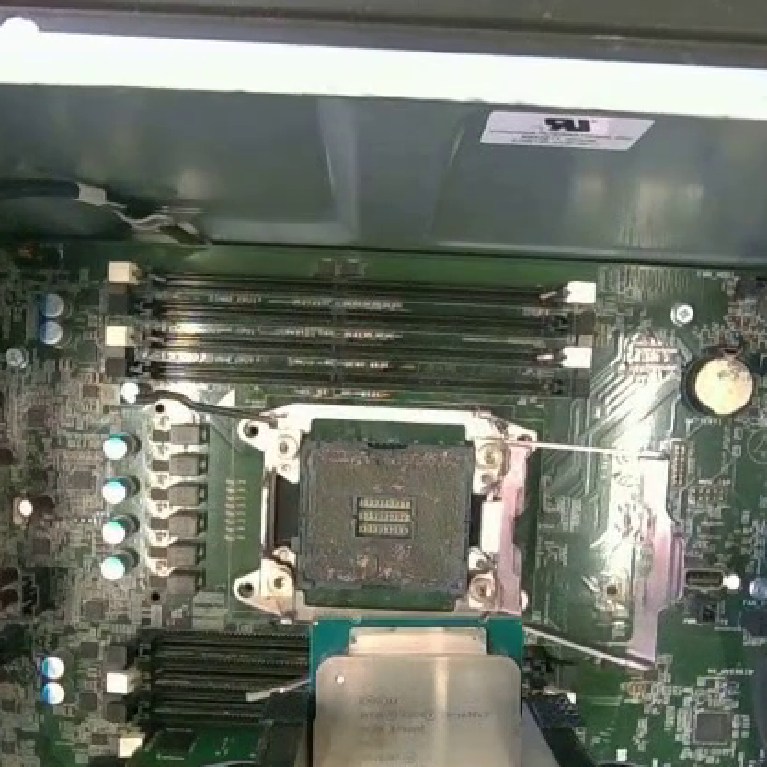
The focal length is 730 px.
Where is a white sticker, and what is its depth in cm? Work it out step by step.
Pixel: (508, 129)
Edges: (486, 127), (642, 134)
Size in pixels = sqrt((642 - 486)^2 + (134 - 127)^2) = 156 px
Physical size: about 2.9 cm
Distance = focal length * physical size / size in pixels = 730 * 2.9 / 156 = 13.6 cm
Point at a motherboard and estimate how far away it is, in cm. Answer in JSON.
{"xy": [238, 447], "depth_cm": 25.2}
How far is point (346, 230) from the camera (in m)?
0.23
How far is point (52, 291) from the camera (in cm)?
24.9
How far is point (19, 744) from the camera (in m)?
0.26
